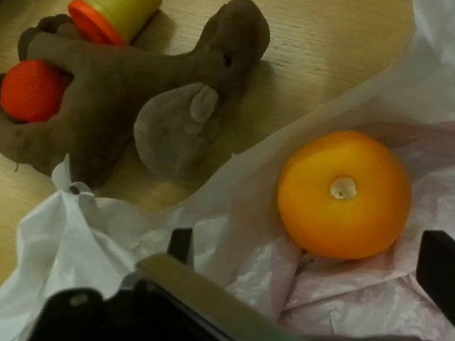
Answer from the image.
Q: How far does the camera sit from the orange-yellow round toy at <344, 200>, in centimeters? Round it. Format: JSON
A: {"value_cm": 23}
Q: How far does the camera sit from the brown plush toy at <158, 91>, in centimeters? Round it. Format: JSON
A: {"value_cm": 27}
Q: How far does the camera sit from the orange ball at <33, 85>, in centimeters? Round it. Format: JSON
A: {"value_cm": 28}
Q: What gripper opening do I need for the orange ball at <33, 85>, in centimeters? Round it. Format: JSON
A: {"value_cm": 4}
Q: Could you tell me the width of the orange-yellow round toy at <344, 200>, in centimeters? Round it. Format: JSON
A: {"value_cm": 7}
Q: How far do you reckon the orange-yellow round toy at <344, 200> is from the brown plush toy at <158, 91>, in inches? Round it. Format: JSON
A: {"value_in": 5}
